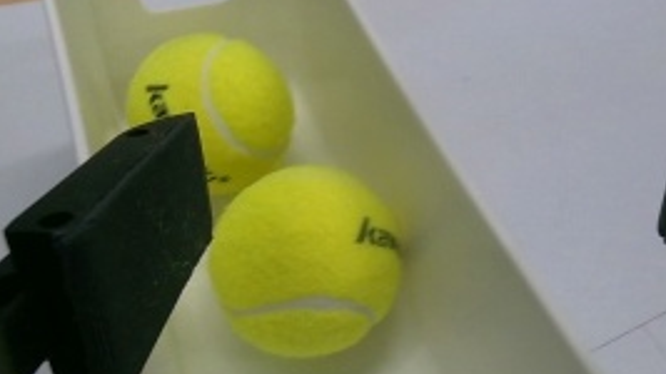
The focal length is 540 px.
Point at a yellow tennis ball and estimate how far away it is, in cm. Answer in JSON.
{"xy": [303, 265], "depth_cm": 16.9}
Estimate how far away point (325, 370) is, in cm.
20.0
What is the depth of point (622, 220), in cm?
26.3
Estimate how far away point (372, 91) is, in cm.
18.4
